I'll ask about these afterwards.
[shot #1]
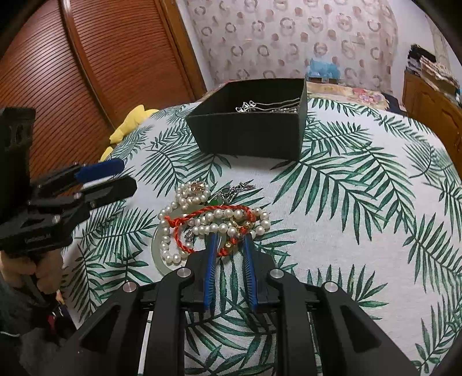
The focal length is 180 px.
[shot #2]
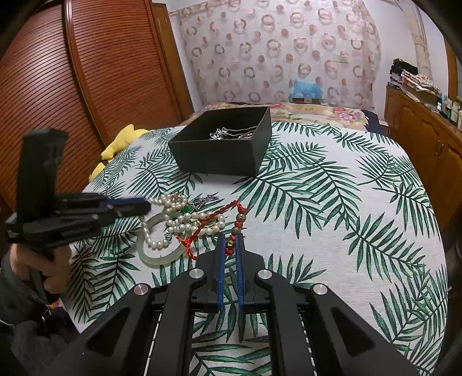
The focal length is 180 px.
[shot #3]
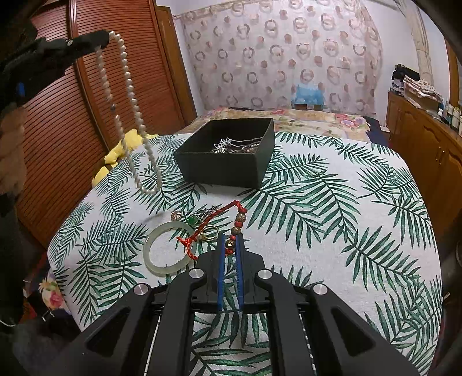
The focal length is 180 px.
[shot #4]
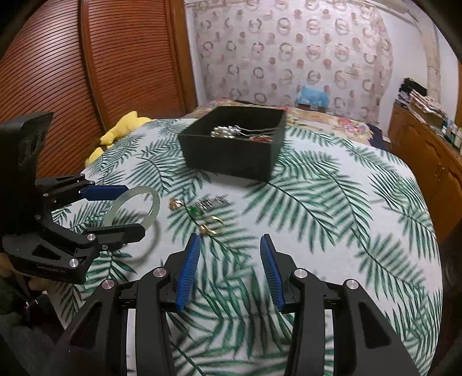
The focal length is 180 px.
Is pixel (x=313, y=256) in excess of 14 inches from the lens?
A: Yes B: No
B
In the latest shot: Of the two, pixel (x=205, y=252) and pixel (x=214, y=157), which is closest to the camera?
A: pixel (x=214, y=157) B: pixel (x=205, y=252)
B
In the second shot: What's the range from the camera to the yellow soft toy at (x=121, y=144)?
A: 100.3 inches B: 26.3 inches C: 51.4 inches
B
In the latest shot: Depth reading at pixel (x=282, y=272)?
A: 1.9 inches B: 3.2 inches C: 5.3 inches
B
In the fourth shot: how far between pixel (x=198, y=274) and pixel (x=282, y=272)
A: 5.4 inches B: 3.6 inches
B
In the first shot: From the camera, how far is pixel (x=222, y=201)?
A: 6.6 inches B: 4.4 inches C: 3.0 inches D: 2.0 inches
A
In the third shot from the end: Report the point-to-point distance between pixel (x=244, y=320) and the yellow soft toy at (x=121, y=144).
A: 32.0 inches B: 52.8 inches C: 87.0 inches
A
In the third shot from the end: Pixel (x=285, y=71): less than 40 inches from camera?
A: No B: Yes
A
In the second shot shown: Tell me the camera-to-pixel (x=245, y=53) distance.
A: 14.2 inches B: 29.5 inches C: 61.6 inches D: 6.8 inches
C
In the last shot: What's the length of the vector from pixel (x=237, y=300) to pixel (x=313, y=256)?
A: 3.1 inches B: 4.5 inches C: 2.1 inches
A
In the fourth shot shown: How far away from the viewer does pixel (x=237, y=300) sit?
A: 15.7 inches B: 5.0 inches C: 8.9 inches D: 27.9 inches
B
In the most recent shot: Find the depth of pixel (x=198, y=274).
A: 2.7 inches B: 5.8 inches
B
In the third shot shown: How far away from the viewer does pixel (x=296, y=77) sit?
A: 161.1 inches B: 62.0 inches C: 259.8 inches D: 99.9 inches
B
